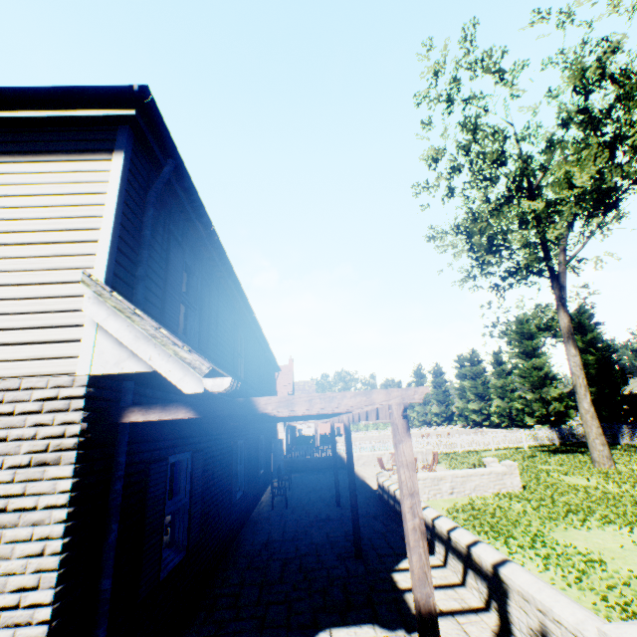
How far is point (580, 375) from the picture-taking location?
645 inches

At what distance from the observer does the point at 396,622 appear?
15.6 feet

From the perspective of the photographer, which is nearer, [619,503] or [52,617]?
[52,617]

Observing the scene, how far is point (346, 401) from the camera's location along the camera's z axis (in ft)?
11.3

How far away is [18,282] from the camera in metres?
3.45

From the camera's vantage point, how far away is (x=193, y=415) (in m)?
3.35

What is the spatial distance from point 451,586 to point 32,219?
27.6ft

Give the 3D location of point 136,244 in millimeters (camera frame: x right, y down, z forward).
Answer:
(-2422, -989, 4246)

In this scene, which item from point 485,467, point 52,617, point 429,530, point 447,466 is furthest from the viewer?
point 447,466

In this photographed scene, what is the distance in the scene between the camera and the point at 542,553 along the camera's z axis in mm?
7094

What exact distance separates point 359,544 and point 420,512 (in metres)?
5.09

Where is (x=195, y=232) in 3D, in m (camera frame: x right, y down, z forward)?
(-2.51, -1.76, 6.50)

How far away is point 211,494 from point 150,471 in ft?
10.4

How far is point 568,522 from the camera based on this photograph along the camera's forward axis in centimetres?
859

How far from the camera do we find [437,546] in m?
6.75

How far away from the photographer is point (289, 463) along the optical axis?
21.2 m

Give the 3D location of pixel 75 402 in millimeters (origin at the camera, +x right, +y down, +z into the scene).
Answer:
(-2355, 814, 3082)

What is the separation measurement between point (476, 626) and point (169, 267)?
23.1 feet

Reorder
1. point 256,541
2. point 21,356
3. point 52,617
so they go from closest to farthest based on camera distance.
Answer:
1. point 52,617
2. point 21,356
3. point 256,541

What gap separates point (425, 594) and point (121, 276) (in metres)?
4.60

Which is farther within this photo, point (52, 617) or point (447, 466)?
point (447, 466)

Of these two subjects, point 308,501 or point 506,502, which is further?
point 308,501

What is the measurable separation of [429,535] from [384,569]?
1.39 metres
